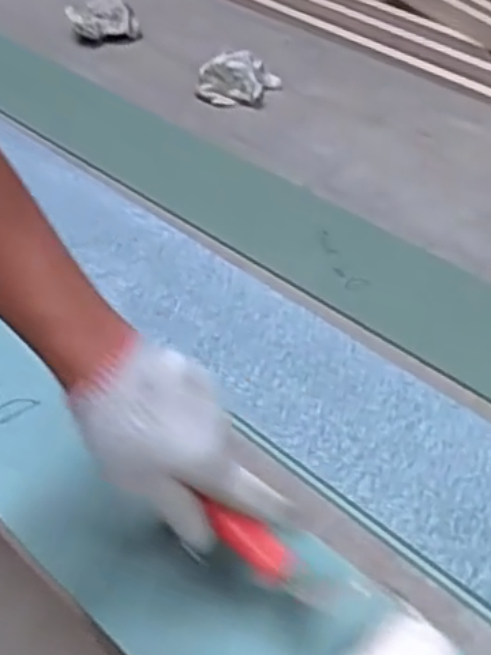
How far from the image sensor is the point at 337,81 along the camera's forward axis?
1306 millimetres

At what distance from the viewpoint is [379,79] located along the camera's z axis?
4.289 ft

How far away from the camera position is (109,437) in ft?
1.643

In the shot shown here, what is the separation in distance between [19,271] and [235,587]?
278 millimetres

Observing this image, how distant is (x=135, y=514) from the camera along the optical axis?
63.9 cm

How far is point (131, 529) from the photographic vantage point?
2.067ft

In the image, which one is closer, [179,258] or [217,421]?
[217,421]

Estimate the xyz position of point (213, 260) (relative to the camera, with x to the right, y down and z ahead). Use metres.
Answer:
(-0.035, -0.076, 0.911)

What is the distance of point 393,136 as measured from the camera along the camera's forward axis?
1154 millimetres

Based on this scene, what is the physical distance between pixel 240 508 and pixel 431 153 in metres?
0.761

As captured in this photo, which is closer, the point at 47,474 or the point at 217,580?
the point at 217,580

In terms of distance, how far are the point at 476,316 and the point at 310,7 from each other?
3.973ft

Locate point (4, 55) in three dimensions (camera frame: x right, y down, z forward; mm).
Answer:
(-379, -432, 1281)

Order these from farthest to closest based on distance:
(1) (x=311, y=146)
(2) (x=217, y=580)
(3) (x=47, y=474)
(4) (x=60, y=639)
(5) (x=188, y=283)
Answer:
(4) (x=60, y=639) > (1) (x=311, y=146) > (5) (x=188, y=283) > (3) (x=47, y=474) > (2) (x=217, y=580)

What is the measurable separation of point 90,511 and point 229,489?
17.9 cm

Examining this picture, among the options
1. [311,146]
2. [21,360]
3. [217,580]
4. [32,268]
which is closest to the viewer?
[32,268]

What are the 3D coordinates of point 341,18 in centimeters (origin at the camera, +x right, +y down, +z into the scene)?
(21.7, -70.1, 178.7)

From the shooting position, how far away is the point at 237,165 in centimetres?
110.8

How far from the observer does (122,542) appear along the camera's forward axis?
2.044ft

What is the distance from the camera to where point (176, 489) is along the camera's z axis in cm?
51.7

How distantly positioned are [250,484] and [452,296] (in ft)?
1.493

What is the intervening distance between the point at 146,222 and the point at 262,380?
0.300 meters

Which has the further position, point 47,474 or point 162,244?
point 162,244
